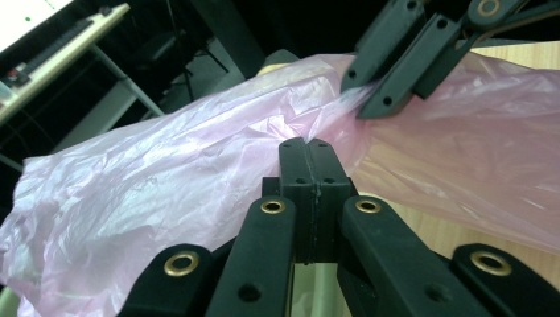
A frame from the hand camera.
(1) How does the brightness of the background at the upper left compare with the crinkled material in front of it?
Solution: The background is mostly dark, while the material in front is brightly lit.
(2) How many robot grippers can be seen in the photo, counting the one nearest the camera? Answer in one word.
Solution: Two
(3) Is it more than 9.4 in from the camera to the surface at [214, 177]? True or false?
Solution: false
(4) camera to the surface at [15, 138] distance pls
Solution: It's 60.1 in away.
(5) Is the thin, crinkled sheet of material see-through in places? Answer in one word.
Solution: Yes
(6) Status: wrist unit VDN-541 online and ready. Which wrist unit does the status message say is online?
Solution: VDN-541
